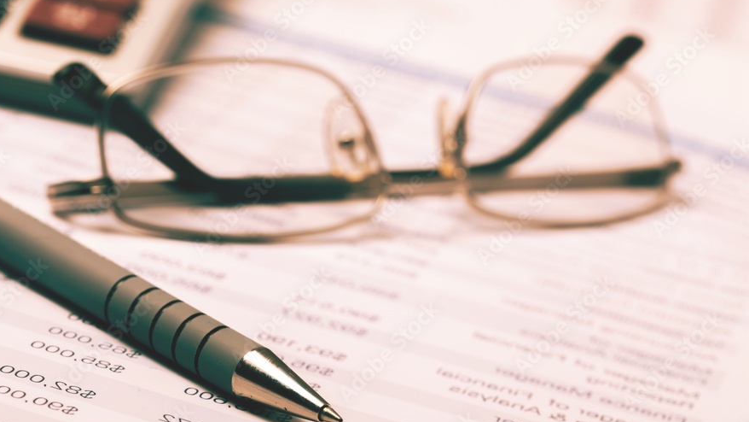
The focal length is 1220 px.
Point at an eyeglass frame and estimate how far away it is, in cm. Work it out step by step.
Pixel: (380, 180)
Endpoints: (47, 193), (670, 146)
Size in the image = sqrt((670 - 47)^2 + (193 - 146)^2) = 625 px
Actual size: about 12.3 cm
Depth = focal length * actual size / size in the image = 1220 * 12.3 / 625 = 24.0 cm
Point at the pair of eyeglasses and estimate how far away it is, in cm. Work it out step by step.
Pixel: (333, 155)
Endpoints: (48, 193), (666, 142)
Size in the image = sqrt((666 - 48)^2 + (193 - 142)^2) = 620 px
Actual size: about 12.6 cm
Depth = focal length * actual size / size in the image = 1220 * 12.6 / 620 = 24.8 cm
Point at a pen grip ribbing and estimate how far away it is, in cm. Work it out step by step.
Pixel: (176, 330)
Endpoints: (109, 292), (237, 364)
Size in the image = sqrt((237 - 109)^2 + (364 - 292)^2) = 147 px
Actual size: about 2.3 cm
Depth = focal length * actual size / size in the image = 1220 * 2.3 / 147 = 19.1 cm
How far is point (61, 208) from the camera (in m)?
0.220
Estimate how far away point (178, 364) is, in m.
0.190
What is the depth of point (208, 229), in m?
0.223
